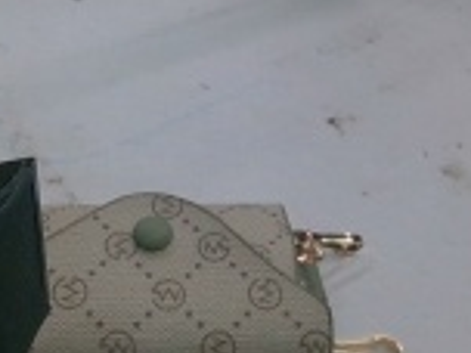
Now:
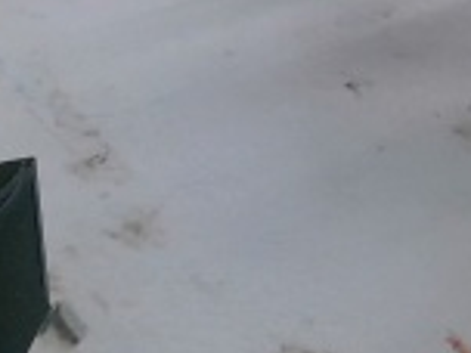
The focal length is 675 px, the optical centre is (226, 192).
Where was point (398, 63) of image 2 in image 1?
[382, 95]
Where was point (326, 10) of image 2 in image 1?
[307, 36]
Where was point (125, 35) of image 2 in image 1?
[94, 67]
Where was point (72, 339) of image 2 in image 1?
out of view
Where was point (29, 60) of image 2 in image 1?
out of view
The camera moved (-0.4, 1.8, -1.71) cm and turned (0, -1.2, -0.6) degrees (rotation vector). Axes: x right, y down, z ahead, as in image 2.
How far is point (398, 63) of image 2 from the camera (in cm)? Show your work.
Same point in image 1: (382, 95)
Lens distortion: small
Without the rotation = (382, 95) rotated by (0, 1.2, 0.6) degrees = (398, 96)
Parallax in y = 96 - 63 = 33 px
Pixels from centre = 96 - 192 = -96 px
Depth = (focal length * move down - pixels from centre * move ahead) / parallax = (675 * 1.8 - (-96) * (-1.71)) / 33 = (1215 - 164.16) / 33 = 1050.84 / 33 = 31.8 cm
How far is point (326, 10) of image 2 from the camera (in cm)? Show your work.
Same point in image 1: (307, 36)
Lens distortion: small
Without the rotation = (307, 36) rotated by (0, 1.2, 0.6) degrees = (323, 37)
Parallax in y = 37 - 10 = 27 px
Pixels from centre = 37 - 192 = -155 px
Depth = (focal length * move down - pixels from centre * move ahead) / parallax = (675 * 1.8 - (-155) * (-1.71)) / 27 = (1215 - 265.05) / 27 = 949.95 / 27 = 35.2 cm
